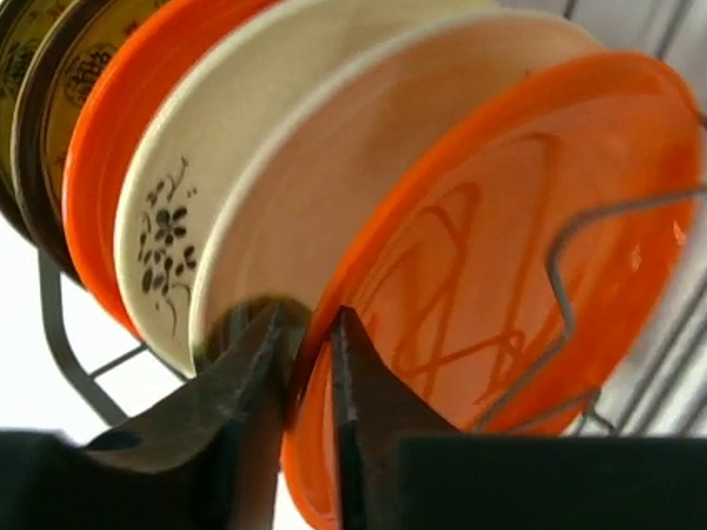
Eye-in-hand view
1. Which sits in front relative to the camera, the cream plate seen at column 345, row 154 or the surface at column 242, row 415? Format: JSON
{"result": "surface at column 242, row 415"}
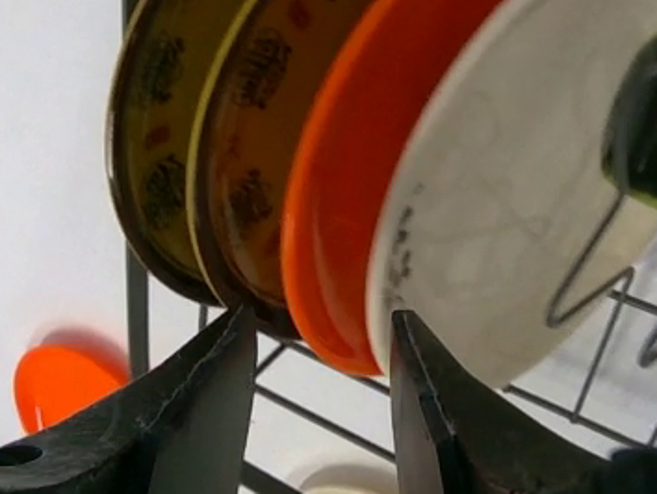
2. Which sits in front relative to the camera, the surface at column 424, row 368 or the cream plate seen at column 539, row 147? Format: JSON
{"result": "surface at column 424, row 368"}
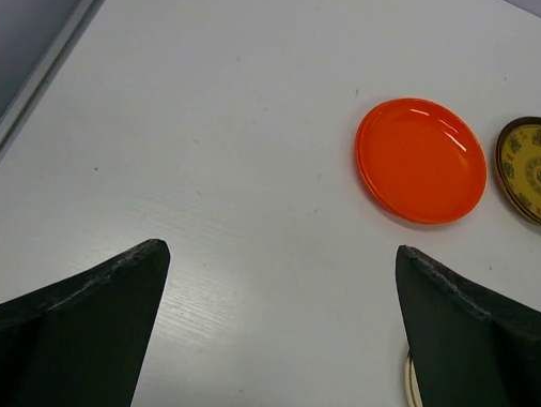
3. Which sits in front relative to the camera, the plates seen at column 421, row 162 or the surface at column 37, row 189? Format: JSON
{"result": "surface at column 37, row 189"}
